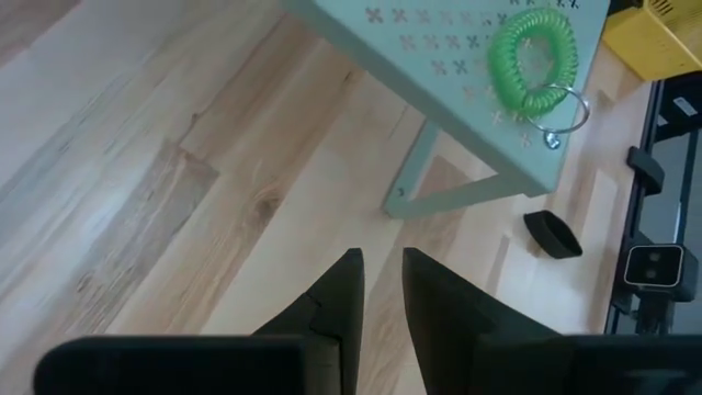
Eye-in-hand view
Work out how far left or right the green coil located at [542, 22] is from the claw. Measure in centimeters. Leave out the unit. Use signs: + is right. 7.5
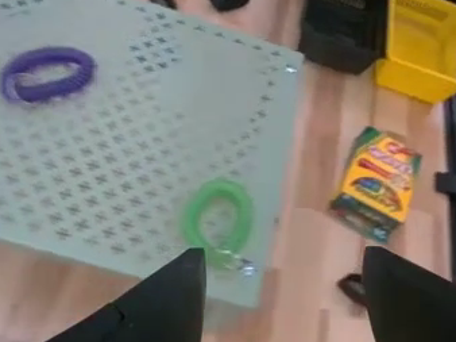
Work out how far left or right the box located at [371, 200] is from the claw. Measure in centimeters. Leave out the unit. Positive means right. 11.4
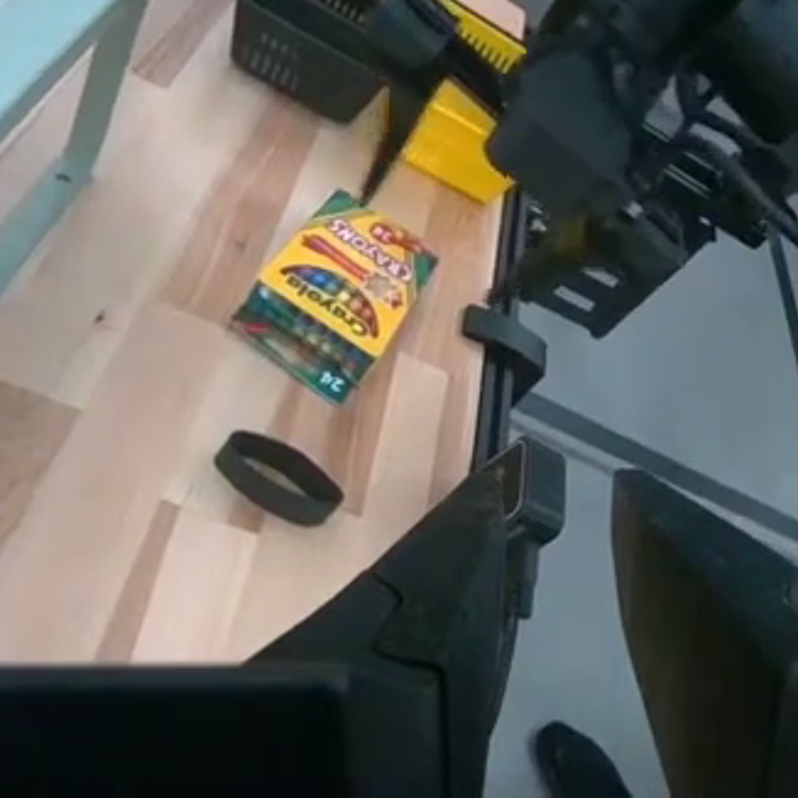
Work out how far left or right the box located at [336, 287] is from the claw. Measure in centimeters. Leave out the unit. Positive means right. -9.3
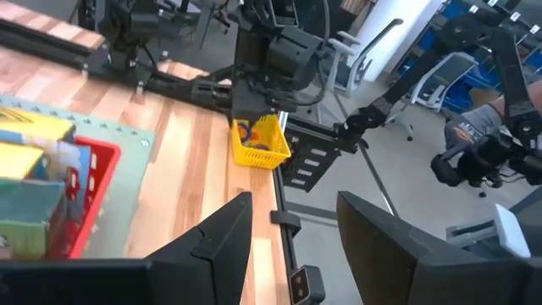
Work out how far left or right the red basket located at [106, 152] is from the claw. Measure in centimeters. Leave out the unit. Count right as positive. -14.5
